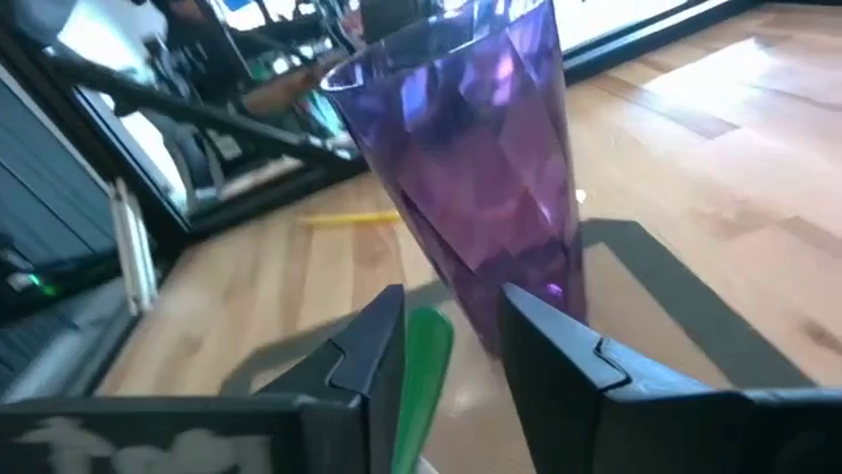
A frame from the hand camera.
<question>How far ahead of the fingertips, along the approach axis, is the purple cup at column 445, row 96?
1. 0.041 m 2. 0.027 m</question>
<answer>1.</answer>
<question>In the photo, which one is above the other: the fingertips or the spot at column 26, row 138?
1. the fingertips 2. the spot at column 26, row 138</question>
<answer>2.</answer>
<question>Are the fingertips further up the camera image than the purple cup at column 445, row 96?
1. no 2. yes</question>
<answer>1.</answer>
